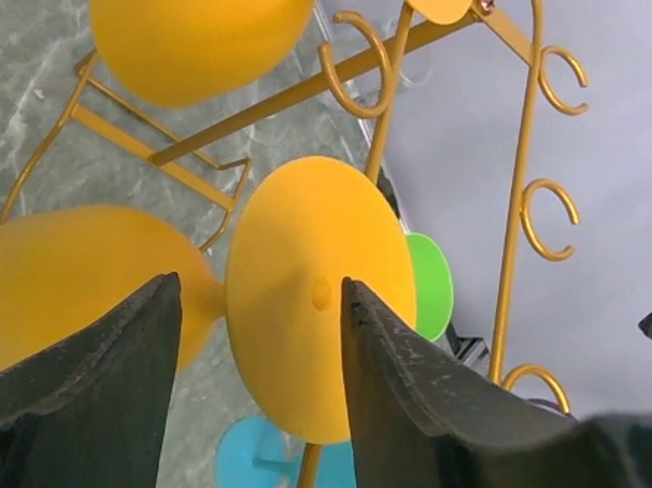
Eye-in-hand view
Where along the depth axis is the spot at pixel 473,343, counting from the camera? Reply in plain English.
The depth is 0.838 m.
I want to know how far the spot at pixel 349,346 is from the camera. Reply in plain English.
0.126 m from the camera.
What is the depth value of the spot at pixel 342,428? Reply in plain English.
0.166 m.
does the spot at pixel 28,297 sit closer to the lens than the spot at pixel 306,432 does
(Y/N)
N.
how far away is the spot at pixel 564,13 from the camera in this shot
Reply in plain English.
It's about 0.600 m away.
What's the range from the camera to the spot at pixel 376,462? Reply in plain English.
That's 0.093 m.
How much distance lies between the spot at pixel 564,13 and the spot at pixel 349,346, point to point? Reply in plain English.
Estimated: 0.572 m.
